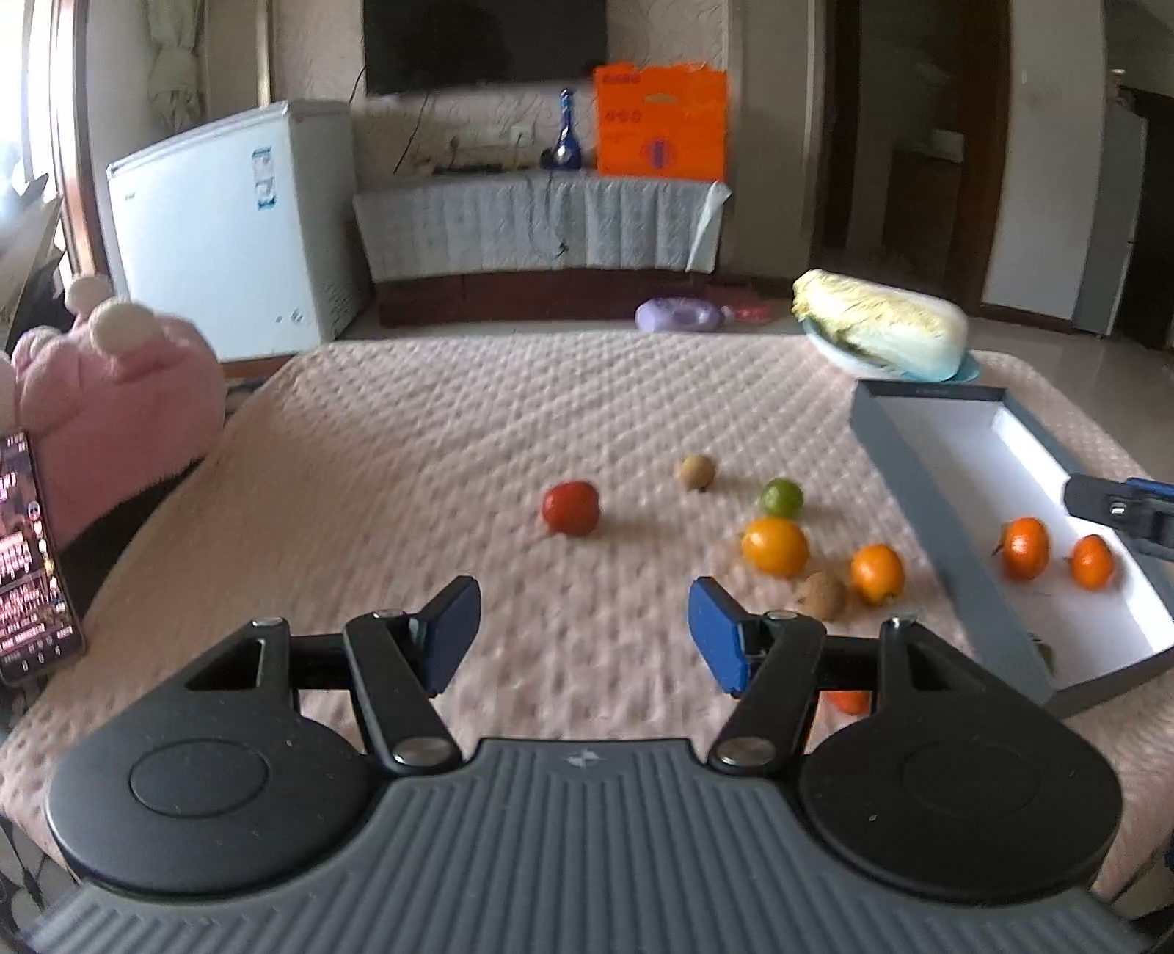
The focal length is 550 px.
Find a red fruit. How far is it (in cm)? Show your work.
Position in the image: (569, 505)
Opposite edges: (541, 508), (599, 508)
Apparent size = 599 − 541 = 58 px
Actual size ≈ 3.3 cm
Depth = focal length × actual size / apparent size = 550 × 3.3 / 58 = 31.3 cm
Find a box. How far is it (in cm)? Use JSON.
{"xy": [963, 459], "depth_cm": 37.7}
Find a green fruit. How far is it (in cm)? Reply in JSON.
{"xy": [780, 498], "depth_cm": 32.3}
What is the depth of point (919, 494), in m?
0.309
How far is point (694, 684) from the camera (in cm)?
23.8
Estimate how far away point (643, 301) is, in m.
1.789
